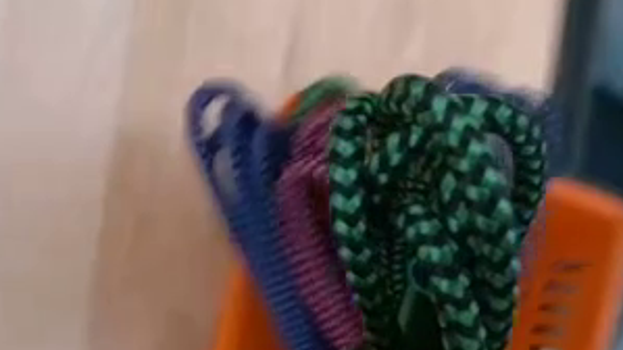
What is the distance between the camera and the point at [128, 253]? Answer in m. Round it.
Roughly 0.20 m.

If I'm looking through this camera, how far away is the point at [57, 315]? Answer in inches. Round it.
I'd say 8 in.

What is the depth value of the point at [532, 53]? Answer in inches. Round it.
It's about 10 in away.

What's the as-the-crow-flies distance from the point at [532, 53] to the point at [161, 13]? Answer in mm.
Somewhere around 141 mm.

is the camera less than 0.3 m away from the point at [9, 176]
Yes

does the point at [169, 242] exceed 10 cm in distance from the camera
Yes

